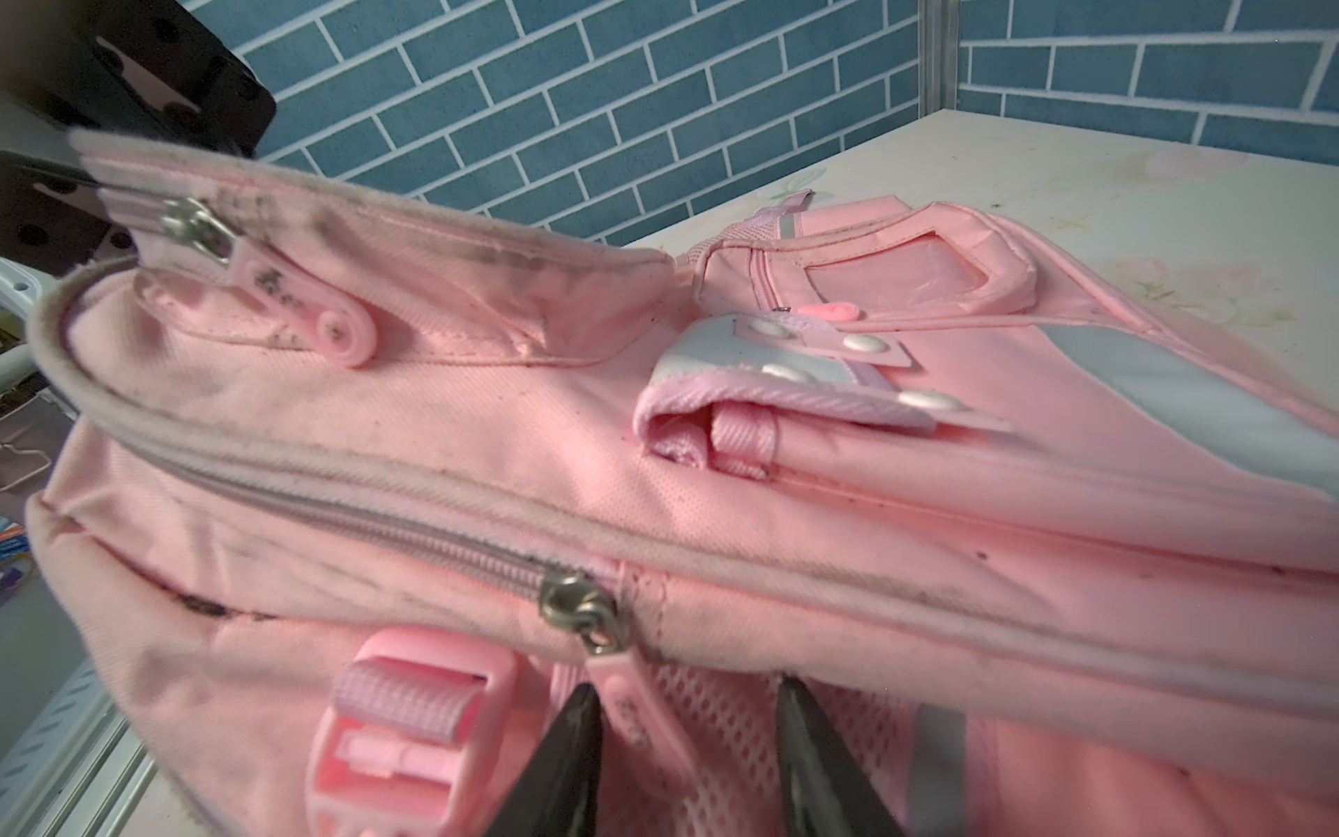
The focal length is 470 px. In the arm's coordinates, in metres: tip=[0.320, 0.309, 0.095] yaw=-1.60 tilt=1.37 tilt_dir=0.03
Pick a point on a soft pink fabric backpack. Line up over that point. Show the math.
Soft pink fabric backpack: at (462, 463)
Going straight down, the gripper lands at: (675, 707)
Offset right in the image ≈ -0.033 m
Offset up in the image ≈ 0.032 m
Image right, in the arm's axes = (cos(yaw), sin(yaw)) = (cos(-1.60), sin(-1.60)) = (-0.029, -1.000)
Image up, in the arm's axes = (-sin(yaw), cos(yaw)) = (1.000, -0.029)
Move = offset right × image right + offset up × image up = -0.033 × (-0.029, -1.000) + 0.032 × (1.000, -0.029) = (0.033, 0.032) m
Target = tip + move = (0.320, 0.309) + (0.033, 0.032) = (0.353, 0.341) m
Length of the move = √(0.033² + 0.032²) = 0.046 m
Lined up before moving (within 0.02 m)? 0.046 ≥ 0.02, so no
